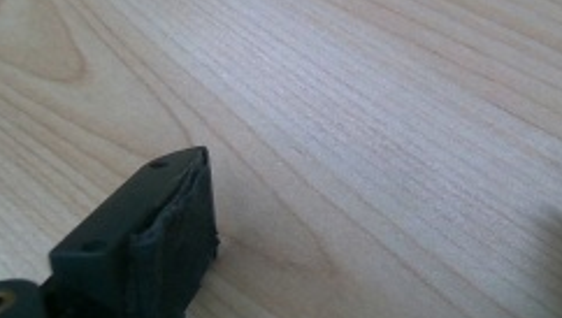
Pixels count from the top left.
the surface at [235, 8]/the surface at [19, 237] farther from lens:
the surface at [235, 8]
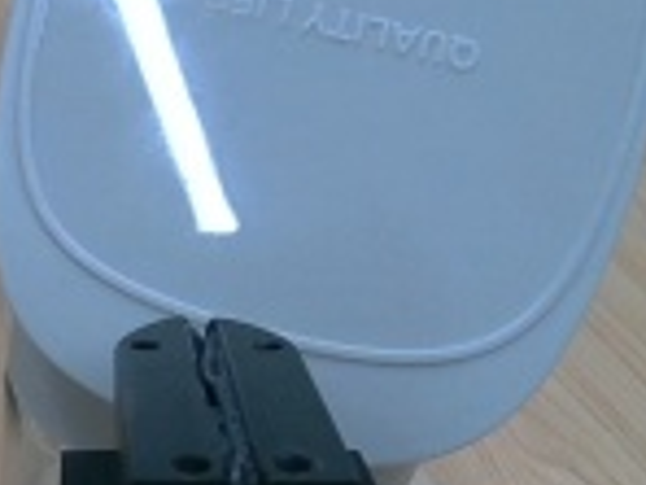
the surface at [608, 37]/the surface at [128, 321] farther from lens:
the surface at [608, 37]
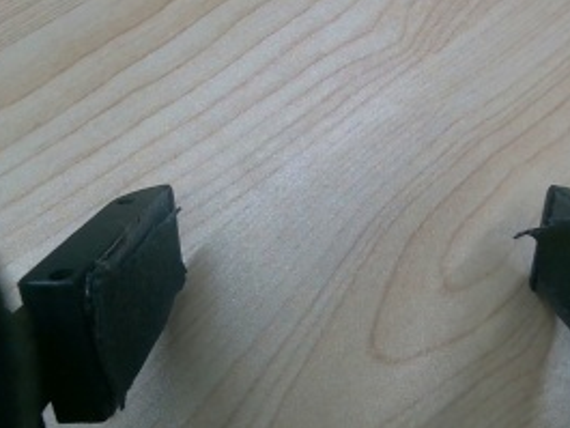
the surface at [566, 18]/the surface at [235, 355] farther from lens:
the surface at [566, 18]
